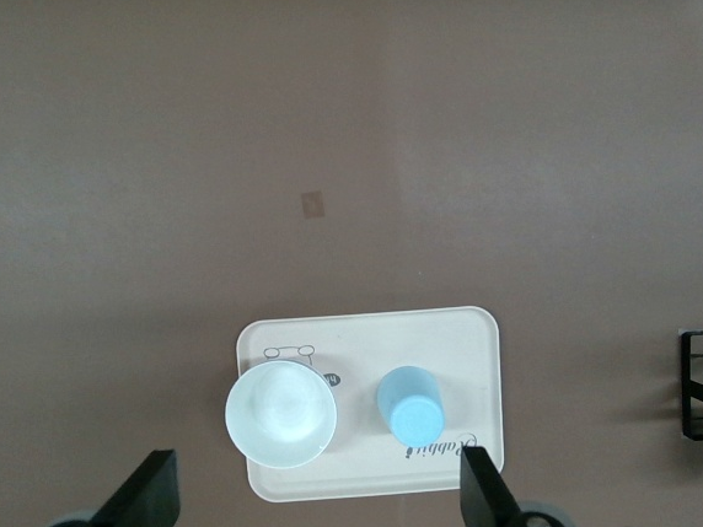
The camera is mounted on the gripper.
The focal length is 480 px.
- Where in the image can you see the tray? If something is missing from the image, reply "not visible".
- (471,332)
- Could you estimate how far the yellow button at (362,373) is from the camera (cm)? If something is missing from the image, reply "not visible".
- not visible
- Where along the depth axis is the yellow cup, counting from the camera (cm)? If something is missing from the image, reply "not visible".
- not visible
- Depth reading at the spot at pixel (595,464) (cm)?
- Looks like 57.1 centimeters.
- How far do you reckon the spot at pixel (392,128) is from the spot at pixel (610,149) (cm)?
- I'd say 25.6 centimeters.
- Give the pixel coordinates of a white bowl. If something is missing from the image, reply "not visible".
- (279,414)
- Can you see the light blue cup?
- Yes.
